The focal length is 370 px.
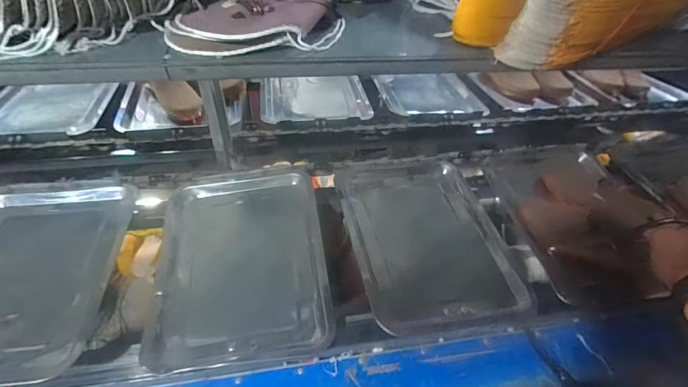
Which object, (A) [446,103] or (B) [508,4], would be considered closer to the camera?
(B) [508,4]

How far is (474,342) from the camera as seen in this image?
1.876 feet

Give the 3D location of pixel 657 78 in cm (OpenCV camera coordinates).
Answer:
(97.4, -35.9, 115.7)

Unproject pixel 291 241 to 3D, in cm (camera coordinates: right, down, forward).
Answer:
(-9.0, 8.3, 63.9)

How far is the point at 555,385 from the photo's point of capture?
0.538 m

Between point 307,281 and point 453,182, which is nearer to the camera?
point 307,281

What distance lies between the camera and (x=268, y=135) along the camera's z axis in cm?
83.6

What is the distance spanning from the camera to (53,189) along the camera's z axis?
68.2 cm

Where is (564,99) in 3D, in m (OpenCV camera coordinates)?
(0.642, -0.272, 1.082)

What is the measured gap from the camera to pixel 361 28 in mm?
510

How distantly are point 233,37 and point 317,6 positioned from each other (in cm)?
11.8

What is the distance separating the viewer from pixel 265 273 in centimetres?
60.4

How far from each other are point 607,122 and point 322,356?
103.0 centimetres

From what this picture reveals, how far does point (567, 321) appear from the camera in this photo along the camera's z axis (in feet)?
1.941

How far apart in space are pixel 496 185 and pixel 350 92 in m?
0.463

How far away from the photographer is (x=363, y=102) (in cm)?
97.5

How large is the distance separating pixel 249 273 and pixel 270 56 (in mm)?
345

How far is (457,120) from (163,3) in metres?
0.689

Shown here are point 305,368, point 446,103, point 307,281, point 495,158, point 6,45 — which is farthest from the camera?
point 446,103

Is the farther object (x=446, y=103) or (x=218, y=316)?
(x=446, y=103)

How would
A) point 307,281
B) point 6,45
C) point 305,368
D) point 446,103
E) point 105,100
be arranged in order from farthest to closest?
1. point 446,103
2. point 105,100
3. point 307,281
4. point 305,368
5. point 6,45

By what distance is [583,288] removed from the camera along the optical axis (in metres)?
0.665

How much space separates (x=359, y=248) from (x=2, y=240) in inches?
22.88
